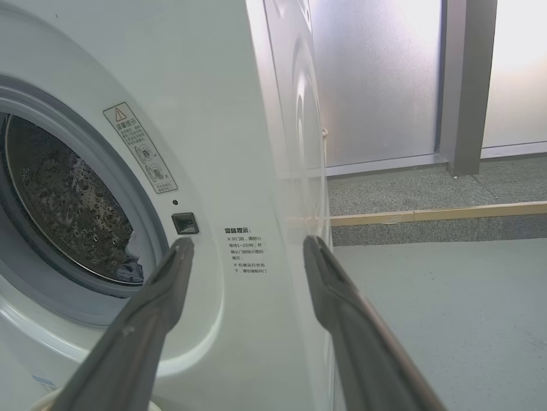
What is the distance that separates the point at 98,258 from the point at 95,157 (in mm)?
305

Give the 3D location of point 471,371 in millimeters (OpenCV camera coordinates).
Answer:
(351, 295, 514)

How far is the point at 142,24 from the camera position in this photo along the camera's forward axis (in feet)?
0.524

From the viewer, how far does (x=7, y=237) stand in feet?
1.181

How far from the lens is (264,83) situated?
17.1cm

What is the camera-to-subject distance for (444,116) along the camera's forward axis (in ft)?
3.021

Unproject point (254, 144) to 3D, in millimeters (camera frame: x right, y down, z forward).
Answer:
(-13, -40, 183)

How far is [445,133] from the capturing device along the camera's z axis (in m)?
0.928

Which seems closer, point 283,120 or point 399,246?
point 283,120

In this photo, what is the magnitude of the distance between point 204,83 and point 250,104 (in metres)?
0.032

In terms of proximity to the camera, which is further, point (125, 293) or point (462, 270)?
point (462, 270)

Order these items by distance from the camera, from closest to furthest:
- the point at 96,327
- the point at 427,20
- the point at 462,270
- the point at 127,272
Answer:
the point at 96,327 → the point at 127,272 → the point at 462,270 → the point at 427,20

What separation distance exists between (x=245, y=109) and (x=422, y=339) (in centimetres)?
61.5

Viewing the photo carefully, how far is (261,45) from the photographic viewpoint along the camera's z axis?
0.169 m

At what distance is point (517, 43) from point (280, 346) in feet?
3.443

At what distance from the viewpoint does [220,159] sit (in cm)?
19.2

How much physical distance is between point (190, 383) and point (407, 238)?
2.284 feet

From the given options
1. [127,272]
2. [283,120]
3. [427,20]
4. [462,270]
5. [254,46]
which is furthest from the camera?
[427,20]

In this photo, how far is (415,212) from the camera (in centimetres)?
79.9

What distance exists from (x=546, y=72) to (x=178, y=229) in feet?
3.701

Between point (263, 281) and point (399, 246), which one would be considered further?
point (399, 246)

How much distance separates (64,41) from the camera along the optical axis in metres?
0.178

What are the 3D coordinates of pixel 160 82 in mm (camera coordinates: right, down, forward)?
(-73, -80, 174)
